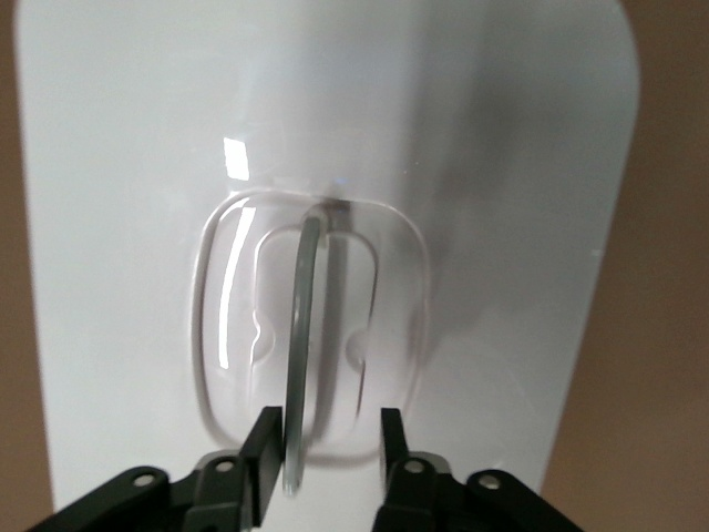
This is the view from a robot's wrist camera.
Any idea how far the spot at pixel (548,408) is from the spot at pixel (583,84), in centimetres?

13.7 cm

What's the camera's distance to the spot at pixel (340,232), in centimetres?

17.1 cm

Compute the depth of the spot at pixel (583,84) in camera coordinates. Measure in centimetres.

15.7 cm

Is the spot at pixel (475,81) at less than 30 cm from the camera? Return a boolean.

true

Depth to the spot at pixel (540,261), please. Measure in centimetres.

17.5 cm

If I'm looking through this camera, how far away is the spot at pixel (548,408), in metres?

0.195 m

